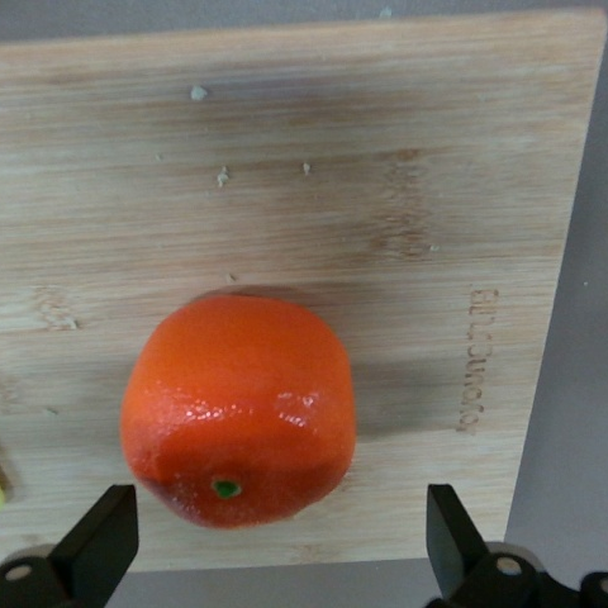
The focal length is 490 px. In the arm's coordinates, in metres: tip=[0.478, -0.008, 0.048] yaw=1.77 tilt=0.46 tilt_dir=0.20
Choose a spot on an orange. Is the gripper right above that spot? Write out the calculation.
Orange: pixel (238, 405)
Spot straight below the gripper: (288, 411)
Offset right in the image ≈ -0.010 m
Offset up in the image ≈ 0.049 m
Image right, in the arm's axes = (cos(yaw), sin(yaw)) = (cos(1.77), sin(1.77)) = (-0.198, 0.980)
Image up, in the arm's axes = (-sin(yaw), cos(yaw)) = (-0.980, -0.198)
Move = offset right × image right + offset up × image up = -0.010 × (-0.198, 0.980) + 0.049 × (-0.980, -0.198) = (-0.046, -0.020) m
Target = tip + move = (0.478, -0.008) + (-0.046, -0.020) = (0.432, -0.028) m
Length of the move = √((-0.046)² + (-0.020)²) = 0.050 m
Lined up (within 0.02 m)? 0.050 ≥ 0.02, so no
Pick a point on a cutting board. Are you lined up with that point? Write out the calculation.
Cutting board: pixel (399, 155)
Spot straight below the gripper: (288, 411)
Offset right in the image ≈ 0.039 m
Offset up in the image ≈ 0.100 m
Image right, in the arm's axes = (cos(yaw), sin(yaw)) = (cos(1.77), sin(1.77)) = (-0.198, 0.980)
Image up, in the arm's axes = (-sin(yaw), cos(yaw)) = (-0.980, -0.198)
Move = offset right × image right + offset up × image up = 0.039 × (-0.198, 0.980) + 0.100 × (-0.980, -0.198) = (-0.106, 0.018) m
Target = tip + move = (0.478, -0.008) + (-0.106, 0.018) = (0.372, 0.010) m
Length of the move = √((-0.106)² + 0.018²) = 0.108 m
Lined up (within 0.02 m)? 0.108 ≥ 0.02, so no
